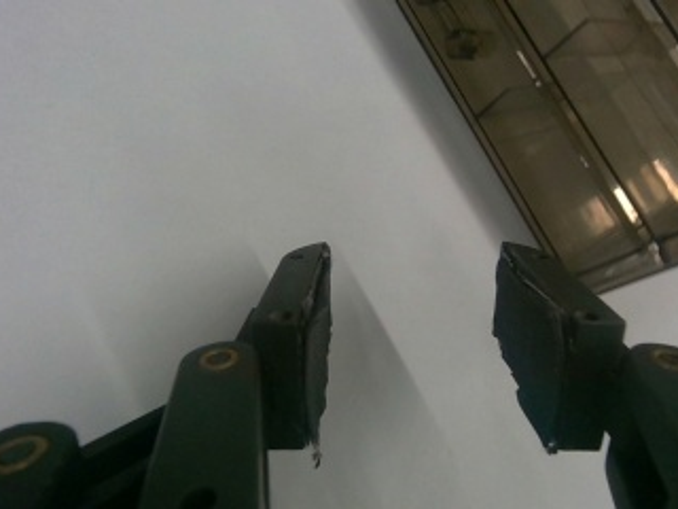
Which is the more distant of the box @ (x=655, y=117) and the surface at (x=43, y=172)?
The box @ (x=655, y=117)
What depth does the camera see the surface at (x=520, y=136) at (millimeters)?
169 millimetres
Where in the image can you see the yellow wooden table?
I don't see any yellow wooden table in this image.
